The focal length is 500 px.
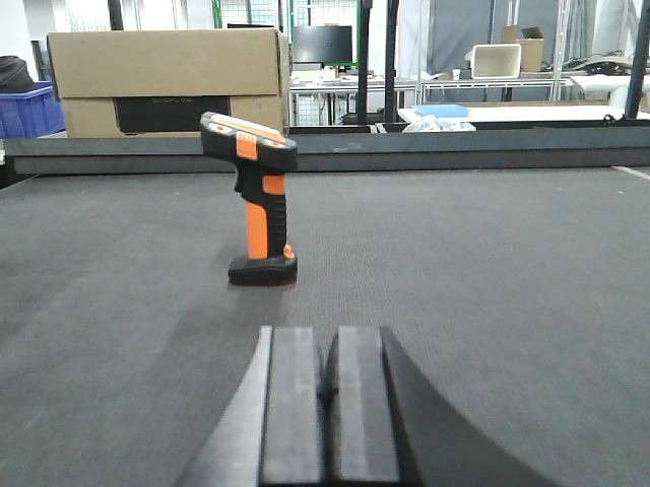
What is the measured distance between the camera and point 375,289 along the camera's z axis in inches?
20.75

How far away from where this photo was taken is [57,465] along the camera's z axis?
30.8 centimetres

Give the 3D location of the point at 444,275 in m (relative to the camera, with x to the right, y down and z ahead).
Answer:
(0.128, 0.054, 0.560)

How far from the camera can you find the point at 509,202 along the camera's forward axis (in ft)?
2.67

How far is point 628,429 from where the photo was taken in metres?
0.33

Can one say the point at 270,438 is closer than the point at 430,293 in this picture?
Yes

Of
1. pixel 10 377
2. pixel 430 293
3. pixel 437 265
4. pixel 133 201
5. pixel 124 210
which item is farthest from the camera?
pixel 133 201

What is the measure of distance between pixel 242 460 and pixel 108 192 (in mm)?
963

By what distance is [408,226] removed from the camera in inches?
28.26

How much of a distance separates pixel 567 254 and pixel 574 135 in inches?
19.25

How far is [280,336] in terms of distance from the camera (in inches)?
4.41

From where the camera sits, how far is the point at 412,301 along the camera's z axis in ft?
1.65

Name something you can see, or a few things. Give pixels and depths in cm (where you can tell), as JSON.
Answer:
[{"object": "white bin", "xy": [497, 61]}, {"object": "large cardboard carton", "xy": [164, 66], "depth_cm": 97.7}, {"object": "scanner gun", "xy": [266, 217], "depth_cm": 50.3}, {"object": "monitor", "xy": [323, 43]}]

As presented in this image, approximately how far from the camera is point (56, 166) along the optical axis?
1.02 m

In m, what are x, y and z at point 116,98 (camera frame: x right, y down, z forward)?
(-0.420, -0.254, 1.000)

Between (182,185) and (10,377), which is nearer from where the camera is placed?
(10,377)

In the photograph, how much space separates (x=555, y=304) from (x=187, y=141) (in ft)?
2.49

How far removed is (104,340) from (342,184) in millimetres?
591
